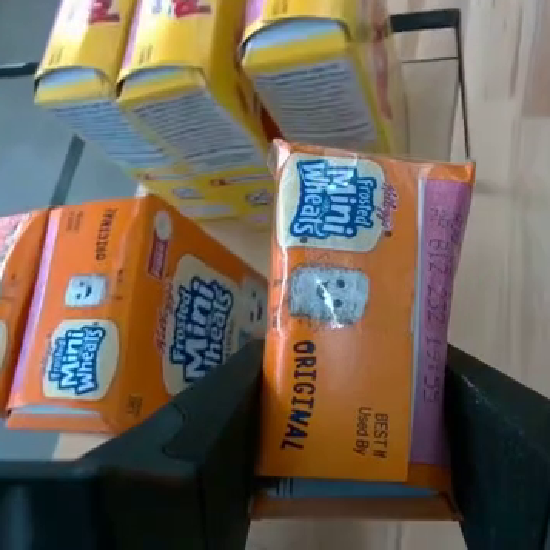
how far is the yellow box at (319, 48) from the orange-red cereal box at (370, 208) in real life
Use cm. About 8.4 centimeters
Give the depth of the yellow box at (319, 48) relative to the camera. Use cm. About 15.6 centimeters
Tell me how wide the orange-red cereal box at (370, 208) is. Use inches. About 1.3 inches
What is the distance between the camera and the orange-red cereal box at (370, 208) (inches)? About 3.8 inches
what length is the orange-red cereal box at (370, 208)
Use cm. About 6.0 centimeters
